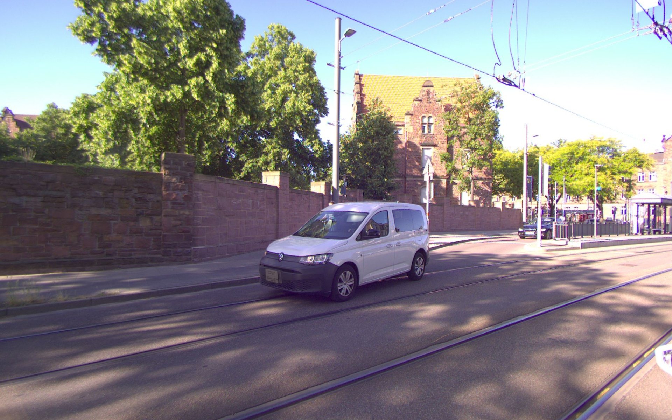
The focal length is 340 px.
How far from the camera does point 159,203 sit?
28.8 feet

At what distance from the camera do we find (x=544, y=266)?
10.2m

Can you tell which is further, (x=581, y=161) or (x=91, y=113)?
(x=581, y=161)

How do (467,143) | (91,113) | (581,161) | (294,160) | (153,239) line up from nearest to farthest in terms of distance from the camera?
(153,239) → (91,113) → (294,160) → (467,143) → (581,161)

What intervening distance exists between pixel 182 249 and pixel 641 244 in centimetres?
2210

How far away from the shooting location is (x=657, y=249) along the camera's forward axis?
1565 cm

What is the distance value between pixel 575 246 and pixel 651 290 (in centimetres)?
1080

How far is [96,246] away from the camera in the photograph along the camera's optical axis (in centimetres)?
804

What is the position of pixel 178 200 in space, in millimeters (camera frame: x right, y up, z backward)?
(-4134, 296, -8898)

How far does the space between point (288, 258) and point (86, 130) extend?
16.0m

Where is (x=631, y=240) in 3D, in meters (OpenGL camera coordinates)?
(17.50, -1.60, -20.56)

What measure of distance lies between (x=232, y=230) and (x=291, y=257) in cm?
458

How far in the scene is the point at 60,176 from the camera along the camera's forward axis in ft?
25.1

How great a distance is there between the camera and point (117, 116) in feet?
48.5

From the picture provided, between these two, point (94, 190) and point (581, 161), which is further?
point (581, 161)

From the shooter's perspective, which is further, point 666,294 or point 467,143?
point 467,143

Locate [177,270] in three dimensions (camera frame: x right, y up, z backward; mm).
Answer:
(-3689, -1270, -7921)

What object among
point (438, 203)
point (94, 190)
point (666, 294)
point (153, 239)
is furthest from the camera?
point (438, 203)

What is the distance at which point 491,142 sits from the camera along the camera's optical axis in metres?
37.8

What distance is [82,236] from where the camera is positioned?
25.9ft

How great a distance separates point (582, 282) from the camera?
7640mm

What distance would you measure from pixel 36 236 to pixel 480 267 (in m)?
10.9

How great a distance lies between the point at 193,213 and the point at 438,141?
128ft
